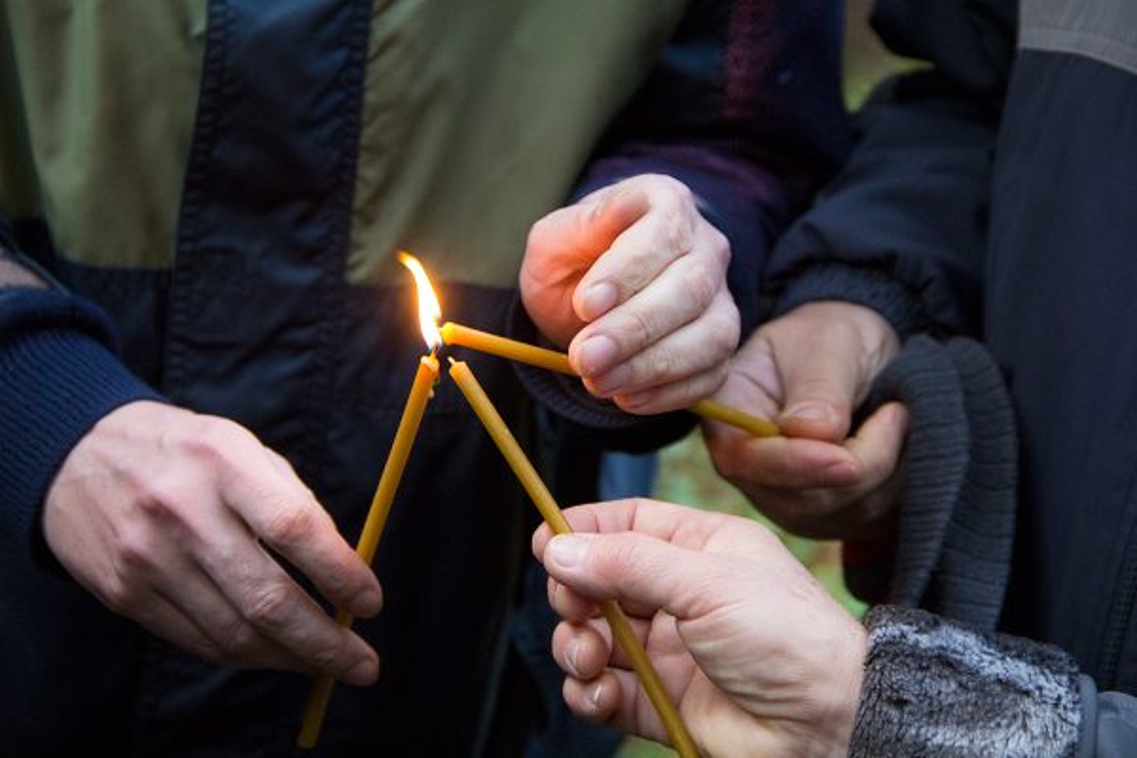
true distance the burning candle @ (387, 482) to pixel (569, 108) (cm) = 27.5
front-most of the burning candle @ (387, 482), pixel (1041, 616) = burning candle @ (387, 482)
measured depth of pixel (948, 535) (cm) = 91.9
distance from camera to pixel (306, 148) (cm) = 94.8
